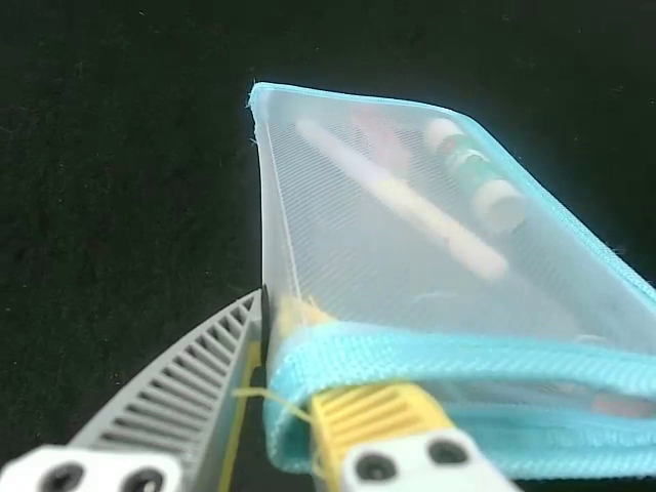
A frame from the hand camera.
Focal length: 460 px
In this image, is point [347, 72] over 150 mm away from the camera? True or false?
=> true
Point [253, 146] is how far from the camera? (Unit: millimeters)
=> 276 mm.
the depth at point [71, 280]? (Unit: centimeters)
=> About 23.6 cm from the camera.
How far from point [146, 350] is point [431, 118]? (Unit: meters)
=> ~0.207 m
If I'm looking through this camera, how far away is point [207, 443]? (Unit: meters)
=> It's about 0.084 m away.
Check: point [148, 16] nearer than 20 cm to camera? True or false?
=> false
